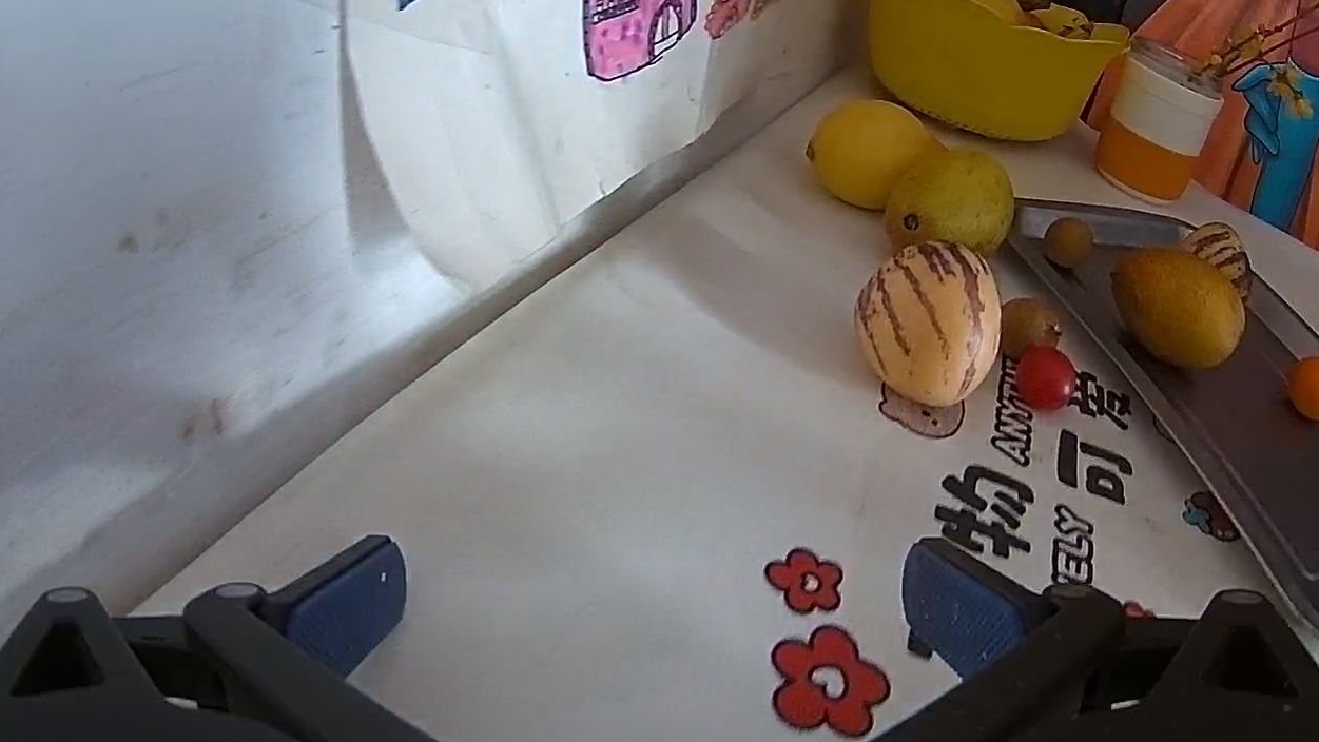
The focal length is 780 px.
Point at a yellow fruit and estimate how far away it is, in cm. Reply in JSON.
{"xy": [925, 315], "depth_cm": 23.9}
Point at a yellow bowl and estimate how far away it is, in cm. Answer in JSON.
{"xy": [949, 59], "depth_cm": 45.4}
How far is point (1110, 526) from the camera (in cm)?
22.5
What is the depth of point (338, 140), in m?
0.168
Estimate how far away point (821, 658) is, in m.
0.179
